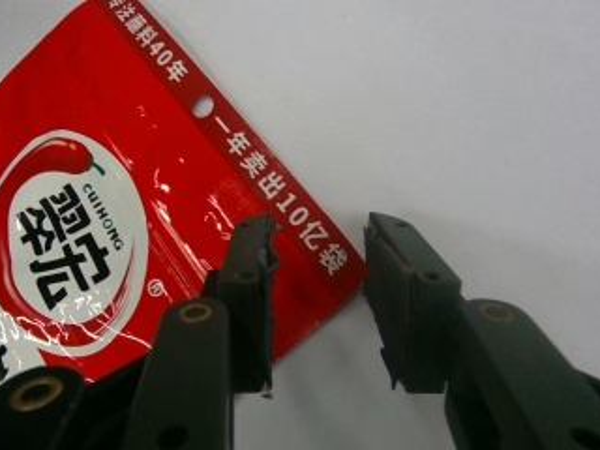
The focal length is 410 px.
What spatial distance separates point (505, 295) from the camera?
0.104 m

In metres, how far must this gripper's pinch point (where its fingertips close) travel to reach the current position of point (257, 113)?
0.051

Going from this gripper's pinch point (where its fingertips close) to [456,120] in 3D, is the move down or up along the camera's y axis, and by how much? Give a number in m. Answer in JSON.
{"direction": "up", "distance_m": 0.035}

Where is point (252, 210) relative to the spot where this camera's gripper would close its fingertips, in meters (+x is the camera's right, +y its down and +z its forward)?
(-0.019, -0.011, 0.010)

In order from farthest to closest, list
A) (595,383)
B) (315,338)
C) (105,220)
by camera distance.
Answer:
(105,220), (315,338), (595,383)

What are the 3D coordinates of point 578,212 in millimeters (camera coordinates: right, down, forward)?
(69, -3, 103)

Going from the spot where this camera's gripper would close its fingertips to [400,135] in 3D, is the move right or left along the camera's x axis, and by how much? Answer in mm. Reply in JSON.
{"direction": "right", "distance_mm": 24}

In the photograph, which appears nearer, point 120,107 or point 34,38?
point 120,107

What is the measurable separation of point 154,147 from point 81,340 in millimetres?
67

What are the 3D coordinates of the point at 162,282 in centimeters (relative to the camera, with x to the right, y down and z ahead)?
(-4.2, 1.8, 12.4)

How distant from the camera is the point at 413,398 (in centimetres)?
10.4

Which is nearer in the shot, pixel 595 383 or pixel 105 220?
pixel 595 383

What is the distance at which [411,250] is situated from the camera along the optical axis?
0.079m

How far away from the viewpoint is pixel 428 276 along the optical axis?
0.072 metres

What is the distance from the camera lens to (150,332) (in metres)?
0.121

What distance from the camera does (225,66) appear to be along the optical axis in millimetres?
139

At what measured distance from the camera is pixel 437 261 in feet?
0.248

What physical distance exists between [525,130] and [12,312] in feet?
0.558

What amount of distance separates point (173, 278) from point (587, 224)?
113 millimetres

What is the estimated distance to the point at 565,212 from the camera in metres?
0.104

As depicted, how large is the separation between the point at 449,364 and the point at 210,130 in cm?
9.8

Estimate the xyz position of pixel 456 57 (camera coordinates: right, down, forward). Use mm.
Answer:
(45, -48, 118)

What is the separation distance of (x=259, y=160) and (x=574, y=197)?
0.280 ft

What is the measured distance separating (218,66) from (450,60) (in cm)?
7.5

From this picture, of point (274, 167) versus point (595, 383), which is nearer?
point (595, 383)

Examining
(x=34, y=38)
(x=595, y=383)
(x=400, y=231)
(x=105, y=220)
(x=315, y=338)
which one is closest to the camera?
(x=595, y=383)

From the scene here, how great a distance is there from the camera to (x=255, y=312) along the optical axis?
7.2cm
